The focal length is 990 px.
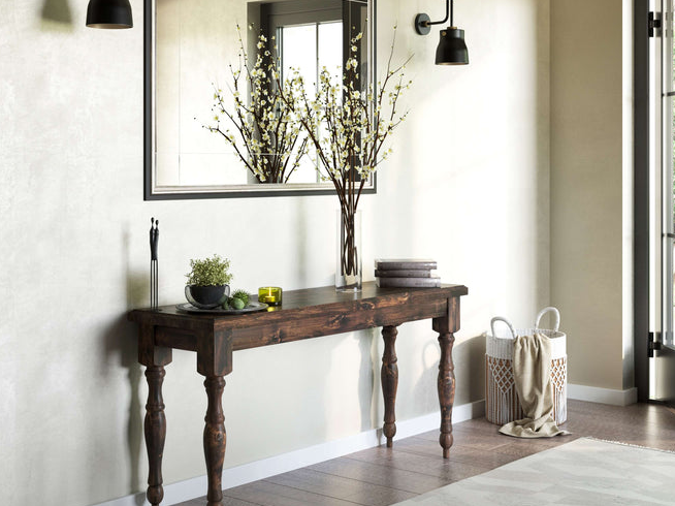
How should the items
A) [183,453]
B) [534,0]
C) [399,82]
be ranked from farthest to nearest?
[534,0], [399,82], [183,453]

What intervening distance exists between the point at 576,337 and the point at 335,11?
8.23 feet

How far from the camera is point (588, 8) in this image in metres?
5.63

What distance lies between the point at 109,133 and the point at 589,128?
10.2 feet

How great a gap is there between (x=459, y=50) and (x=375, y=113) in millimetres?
508

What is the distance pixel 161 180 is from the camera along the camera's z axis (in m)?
3.73

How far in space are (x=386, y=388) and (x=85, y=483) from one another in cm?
163

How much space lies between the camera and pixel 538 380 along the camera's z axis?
495cm

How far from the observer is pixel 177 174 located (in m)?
3.79

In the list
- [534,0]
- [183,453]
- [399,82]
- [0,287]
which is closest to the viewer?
[0,287]

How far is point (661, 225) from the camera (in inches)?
218

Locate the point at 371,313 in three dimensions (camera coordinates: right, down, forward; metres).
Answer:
(0.14, 0.25, 4.02)

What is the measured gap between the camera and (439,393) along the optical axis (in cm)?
449

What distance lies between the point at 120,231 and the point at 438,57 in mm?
1897

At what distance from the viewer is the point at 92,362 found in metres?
3.52

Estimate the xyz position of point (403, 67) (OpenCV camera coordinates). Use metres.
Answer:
(0.32, -0.89, 4.76)

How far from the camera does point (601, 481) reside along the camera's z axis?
403 centimetres

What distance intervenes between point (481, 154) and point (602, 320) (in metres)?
1.23

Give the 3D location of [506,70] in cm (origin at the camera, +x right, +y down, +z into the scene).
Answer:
(94, -101, 547)

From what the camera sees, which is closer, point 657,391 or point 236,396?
point 236,396

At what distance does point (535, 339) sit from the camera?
4964 millimetres

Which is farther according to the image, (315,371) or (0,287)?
(315,371)

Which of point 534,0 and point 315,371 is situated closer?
point 315,371
